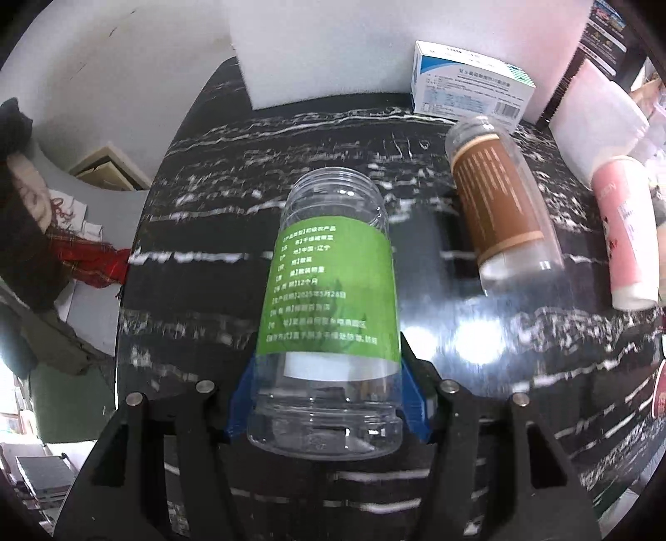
Which is nearer in depth, pixel (174, 451) or the green label @ (330, 286)? Answer in a sentence. The green label @ (330, 286) is closer.
Please verify whether the lens is less than 20 in from the black marble table @ (249, 166). Return a boolean. true
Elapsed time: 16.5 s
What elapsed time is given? 16.5 seconds
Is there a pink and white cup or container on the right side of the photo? Yes, there is.
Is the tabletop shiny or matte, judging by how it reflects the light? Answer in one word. Shiny
How far back from pixel (293, 440) is pixel (538, 323) along the optical axis, in inches? No need to be exact. Tell me briefly. Estimated 3 in.
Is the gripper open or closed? The gripper is open, with its fingers apart on either side of a clear jar.
